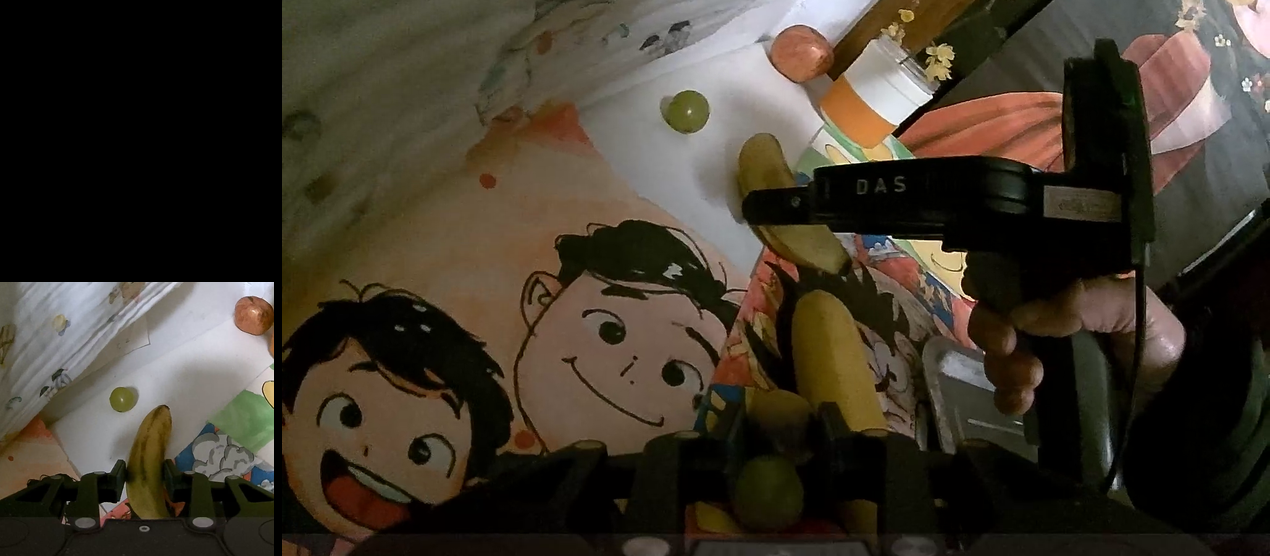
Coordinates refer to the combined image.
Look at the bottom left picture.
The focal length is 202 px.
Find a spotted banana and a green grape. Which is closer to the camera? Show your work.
Spotted banana: pixel (149, 459), depth ≈ 13.2 cm
Green grape: pixel (122, 399), depth ≈ 20.3 cm
Compare the depths: 13.2 < 20.3
Answer: spotted banana
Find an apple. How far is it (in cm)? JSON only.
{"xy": [254, 315], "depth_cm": 22.5}
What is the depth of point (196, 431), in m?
0.18
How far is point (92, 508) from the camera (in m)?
0.06
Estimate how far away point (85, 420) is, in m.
0.21
